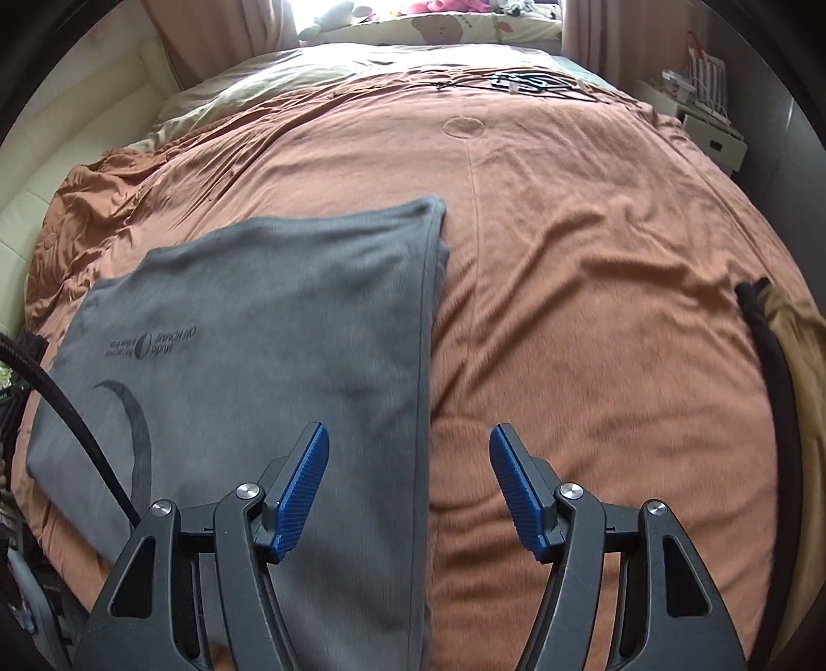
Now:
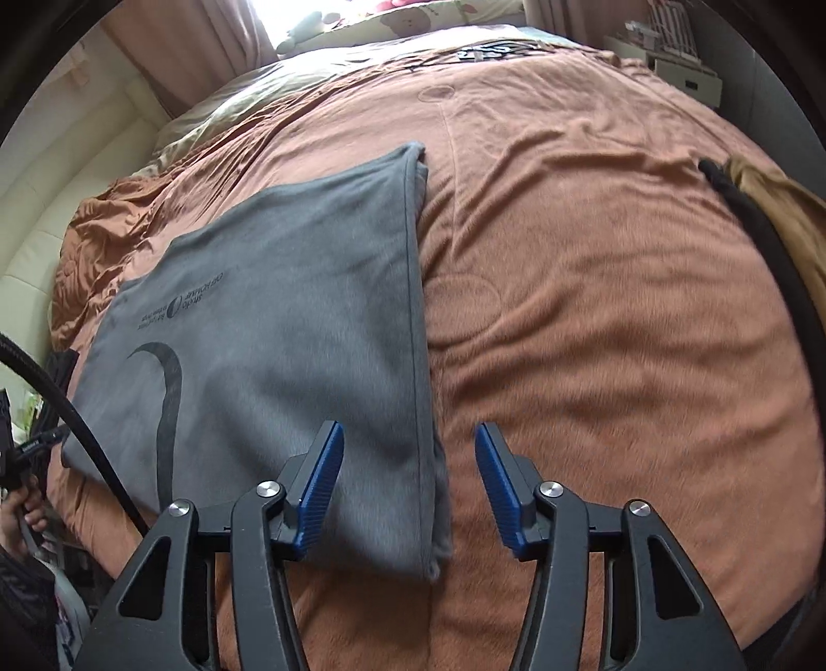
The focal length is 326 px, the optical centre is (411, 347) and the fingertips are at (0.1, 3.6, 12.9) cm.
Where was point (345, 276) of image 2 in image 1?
[337, 402]
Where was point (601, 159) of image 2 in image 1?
[643, 270]
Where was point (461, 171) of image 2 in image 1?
[486, 255]
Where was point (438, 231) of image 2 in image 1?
[452, 350]
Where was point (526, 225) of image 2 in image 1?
[553, 357]
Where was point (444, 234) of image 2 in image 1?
[458, 355]
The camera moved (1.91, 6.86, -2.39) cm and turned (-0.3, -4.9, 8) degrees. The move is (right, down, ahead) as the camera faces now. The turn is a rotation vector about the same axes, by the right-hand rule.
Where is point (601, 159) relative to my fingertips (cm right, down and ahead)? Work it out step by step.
Match in image 1: (643, 270)
Lens distortion: too large to triangulate
Depth by eye ~ 19.3 cm
Right of the camera ~ 15.1 cm
Down from the camera ~ -15.0 cm
From the fingertips = (right, down, depth) - fingertips = (15.1, -15.0, 19.3) - (0.1, 3.6, 12.9) = (15.0, -18.6, 6.4) cm
Between the fingers? no
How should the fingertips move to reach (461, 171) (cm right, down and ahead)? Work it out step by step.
Match in image 1: (486, 255)
Lens distortion: too large to triangulate
Depth by eye ~ 22.7 cm
Right of the camera ~ 4.0 cm
Down from the camera ~ -13.9 cm
From the fingertips = (right, down, depth) - fingertips = (4.0, -13.9, 22.7) - (0.1, 3.6, 12.9) = (3.9, -17.5, 9.8) cm
Between the fingers? no
